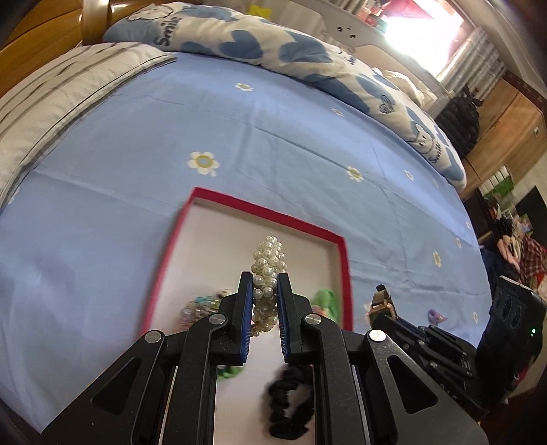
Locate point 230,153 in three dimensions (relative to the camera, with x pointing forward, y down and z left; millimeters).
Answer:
(322, -116, 53)

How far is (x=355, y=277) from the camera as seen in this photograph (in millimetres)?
289

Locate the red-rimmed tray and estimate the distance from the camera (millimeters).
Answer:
(267, 211), 263 millimeters

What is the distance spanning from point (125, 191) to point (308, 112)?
1.627ft

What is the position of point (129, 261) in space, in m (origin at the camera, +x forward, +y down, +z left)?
(0.186, 0.037, 0.140)

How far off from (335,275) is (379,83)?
93.3 cm

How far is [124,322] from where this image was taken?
0.502ft

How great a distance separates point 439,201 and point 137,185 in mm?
973

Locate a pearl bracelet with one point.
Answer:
(268, 259)

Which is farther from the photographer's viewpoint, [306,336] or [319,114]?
[319,114]

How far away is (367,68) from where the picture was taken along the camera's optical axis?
71.0cm

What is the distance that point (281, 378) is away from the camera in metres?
0.17

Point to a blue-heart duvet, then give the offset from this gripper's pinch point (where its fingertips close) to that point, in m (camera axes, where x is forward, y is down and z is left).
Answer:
(273,51), offset (0.407, -0.626, -0.034)

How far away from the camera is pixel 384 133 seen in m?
0.68

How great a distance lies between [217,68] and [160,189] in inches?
18.92

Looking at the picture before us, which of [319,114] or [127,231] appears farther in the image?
[319,114]

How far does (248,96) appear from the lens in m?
0.45

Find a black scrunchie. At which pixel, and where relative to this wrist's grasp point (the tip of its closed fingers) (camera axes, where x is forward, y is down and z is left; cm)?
[291, 401], offset (3.4, 15.0, -2.9)

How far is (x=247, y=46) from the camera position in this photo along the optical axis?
0.51m

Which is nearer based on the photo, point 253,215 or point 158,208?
point 158,208

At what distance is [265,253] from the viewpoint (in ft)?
0.41
